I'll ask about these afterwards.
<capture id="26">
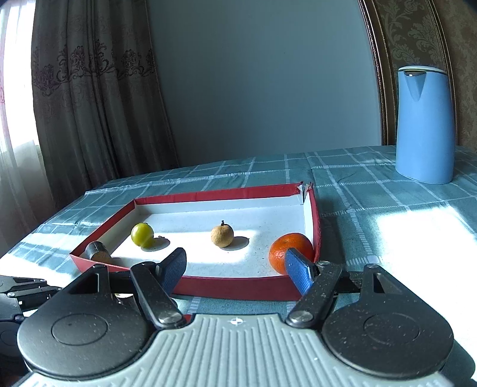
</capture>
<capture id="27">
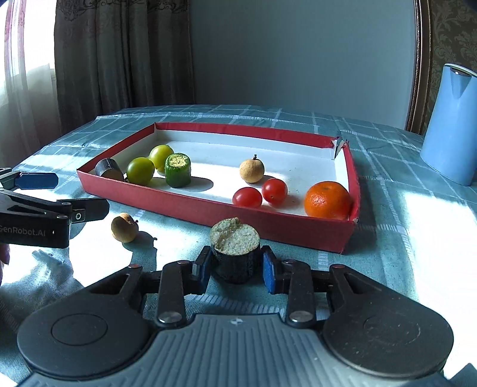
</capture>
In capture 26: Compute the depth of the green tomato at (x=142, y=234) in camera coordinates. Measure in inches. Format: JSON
{"answer_in": 11.5}
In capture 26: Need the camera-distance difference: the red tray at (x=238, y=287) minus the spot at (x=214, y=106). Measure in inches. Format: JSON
{"answer_in": -39.2}
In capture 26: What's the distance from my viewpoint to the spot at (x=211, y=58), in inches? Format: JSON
{"answer_in": 41.4}
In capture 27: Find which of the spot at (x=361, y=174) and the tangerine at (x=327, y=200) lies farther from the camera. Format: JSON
{"answer": "spot at (x=361, y=174)"}
